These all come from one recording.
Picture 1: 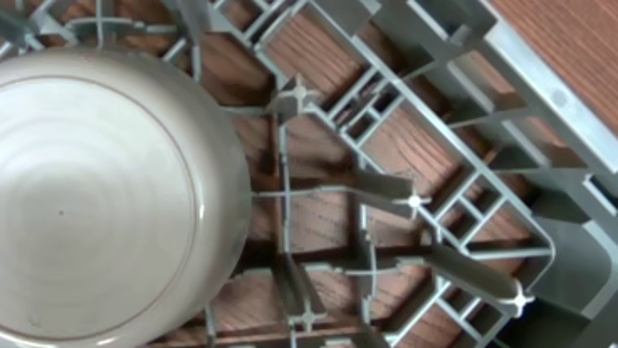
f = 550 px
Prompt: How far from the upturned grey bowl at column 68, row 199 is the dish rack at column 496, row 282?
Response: 14.9 cm

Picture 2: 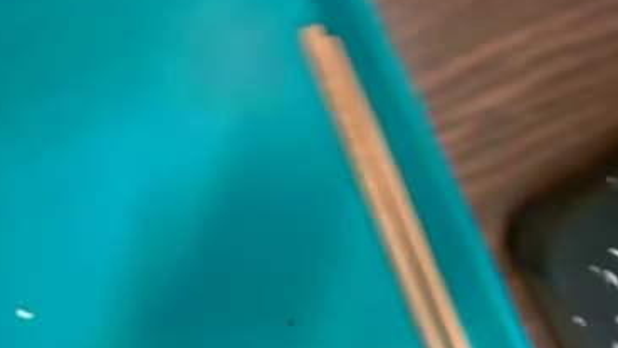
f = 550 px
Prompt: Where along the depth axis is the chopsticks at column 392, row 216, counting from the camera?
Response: 20.6 cm

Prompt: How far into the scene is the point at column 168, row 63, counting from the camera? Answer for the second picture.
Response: 19.9 cm

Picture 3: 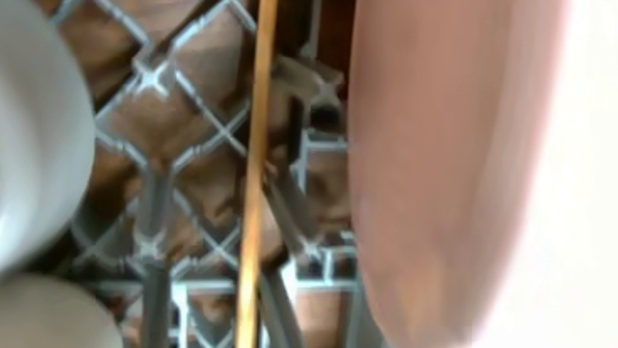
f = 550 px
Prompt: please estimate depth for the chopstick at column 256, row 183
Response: 23.9 cm

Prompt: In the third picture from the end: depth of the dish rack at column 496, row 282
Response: 19.7 cm

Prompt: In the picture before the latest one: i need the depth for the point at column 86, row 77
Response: 19.8 cm

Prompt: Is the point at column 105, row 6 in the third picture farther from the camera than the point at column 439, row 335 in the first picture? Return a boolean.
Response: false

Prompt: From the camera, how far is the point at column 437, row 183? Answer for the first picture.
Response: 28.0 cm

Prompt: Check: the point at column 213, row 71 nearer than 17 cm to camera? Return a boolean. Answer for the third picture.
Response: false

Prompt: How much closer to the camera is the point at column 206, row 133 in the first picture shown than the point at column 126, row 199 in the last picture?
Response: 6.6 cm

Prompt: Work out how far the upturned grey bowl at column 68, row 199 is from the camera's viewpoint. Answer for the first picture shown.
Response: 16.6 cm

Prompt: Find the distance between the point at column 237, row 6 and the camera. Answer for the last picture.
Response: 22.8 cm

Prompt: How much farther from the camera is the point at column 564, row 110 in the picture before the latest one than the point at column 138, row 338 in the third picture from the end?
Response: 4.3 cm

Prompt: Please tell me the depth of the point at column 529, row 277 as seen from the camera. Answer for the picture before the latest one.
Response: 21.4 cm

